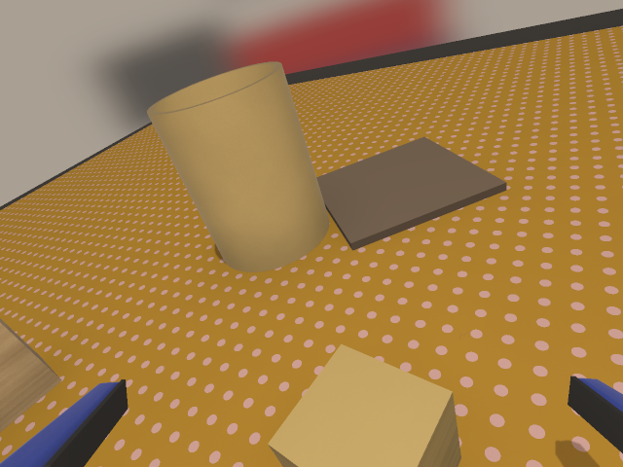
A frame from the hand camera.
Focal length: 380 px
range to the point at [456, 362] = 141 mm
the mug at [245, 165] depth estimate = 184 mm
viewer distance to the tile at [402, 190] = 239 mm
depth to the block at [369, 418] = 97 mm
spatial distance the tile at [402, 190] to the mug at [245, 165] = 105 mm
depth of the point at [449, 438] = 101 mm
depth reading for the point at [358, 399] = 102 mm
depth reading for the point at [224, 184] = 189 mm
